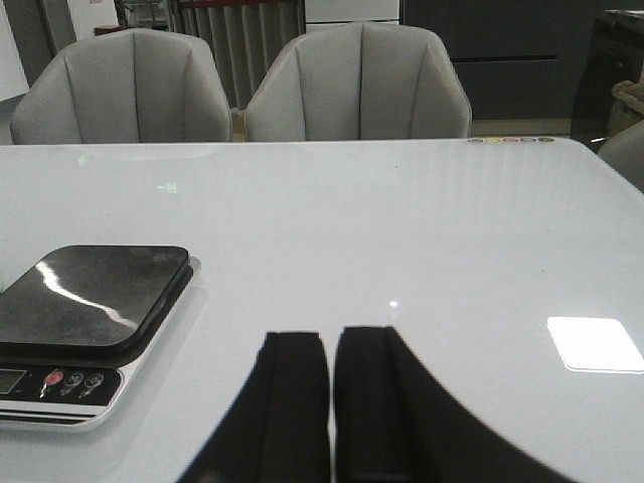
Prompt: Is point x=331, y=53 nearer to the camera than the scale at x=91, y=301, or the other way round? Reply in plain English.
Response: Going with the scale at x=91, y=301.

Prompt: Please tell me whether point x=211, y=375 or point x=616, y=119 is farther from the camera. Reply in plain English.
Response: That's point x=616, y=119.

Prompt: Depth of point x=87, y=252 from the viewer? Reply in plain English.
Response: I'd estimate 0.463 metres.

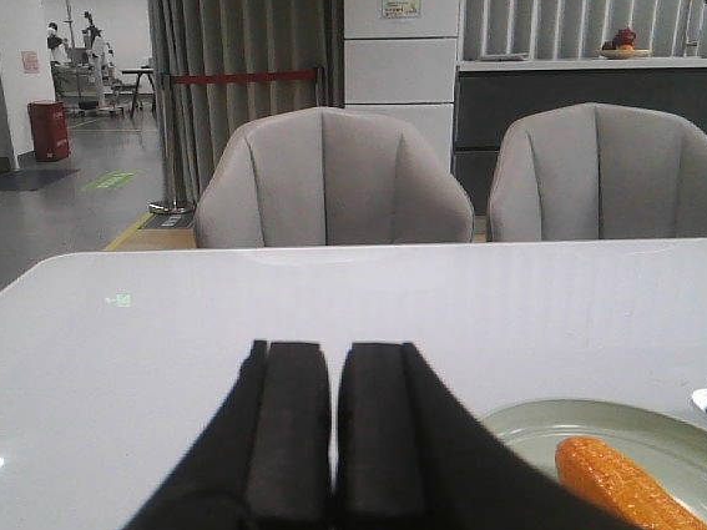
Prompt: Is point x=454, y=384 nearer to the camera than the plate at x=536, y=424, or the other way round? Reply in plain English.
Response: Going with the plate at x=536, y=424.

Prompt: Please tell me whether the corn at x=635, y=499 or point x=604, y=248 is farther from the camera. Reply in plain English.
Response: That's point x=604, y=248.

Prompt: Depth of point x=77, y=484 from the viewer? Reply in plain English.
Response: I'd estimate 0.412 metres.

